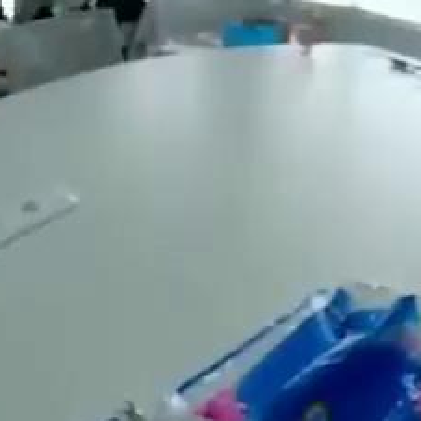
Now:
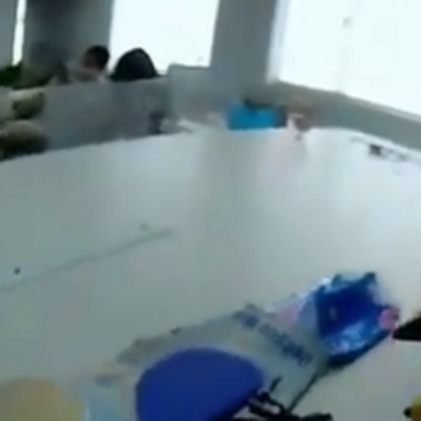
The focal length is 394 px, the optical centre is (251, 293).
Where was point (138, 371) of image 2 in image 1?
out of view
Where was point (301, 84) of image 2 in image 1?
[310, 0]
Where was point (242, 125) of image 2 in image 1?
[238, 42]
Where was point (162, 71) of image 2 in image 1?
out of view
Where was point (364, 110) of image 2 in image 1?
[384, 25]
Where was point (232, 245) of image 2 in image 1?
[160, 226]
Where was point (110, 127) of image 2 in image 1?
[84, 61]
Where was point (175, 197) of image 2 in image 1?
[104, 145]
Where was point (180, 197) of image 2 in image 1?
[112, 144]
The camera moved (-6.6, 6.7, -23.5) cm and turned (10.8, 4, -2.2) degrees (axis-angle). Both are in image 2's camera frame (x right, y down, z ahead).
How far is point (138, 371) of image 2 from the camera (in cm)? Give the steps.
In image 1: out of view, so can't triangulate
Depth ≈ 29.9 cm
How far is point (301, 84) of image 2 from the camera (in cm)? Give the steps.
In image 1: (310, 0)
Lens distortion: too large to triangulate
Depth ≈ 247.9 cm
